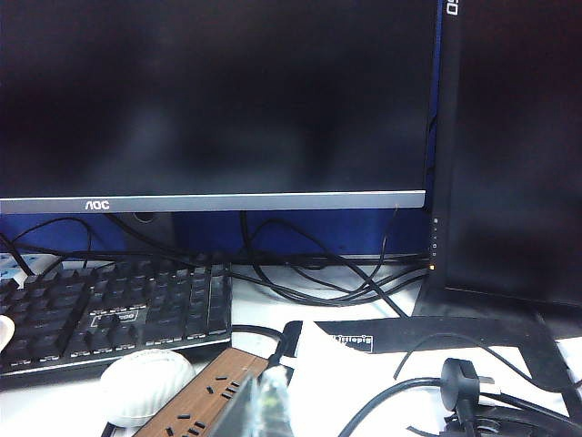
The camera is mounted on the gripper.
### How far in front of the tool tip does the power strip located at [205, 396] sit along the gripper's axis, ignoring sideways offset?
5.0 in

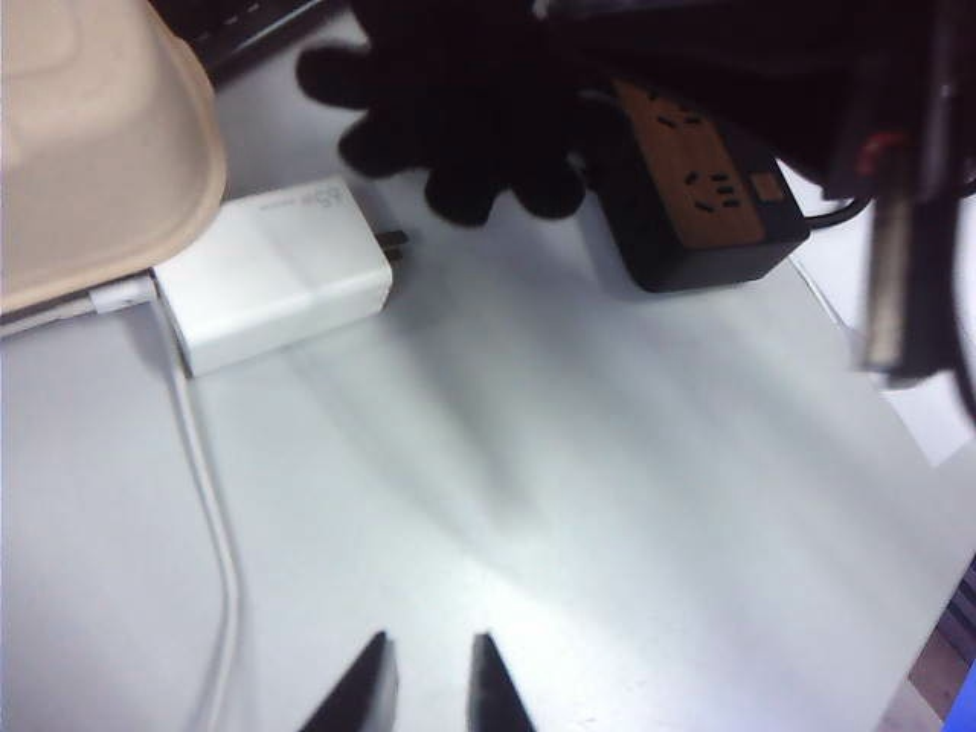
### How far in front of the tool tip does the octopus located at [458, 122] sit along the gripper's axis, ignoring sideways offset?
5.8 in

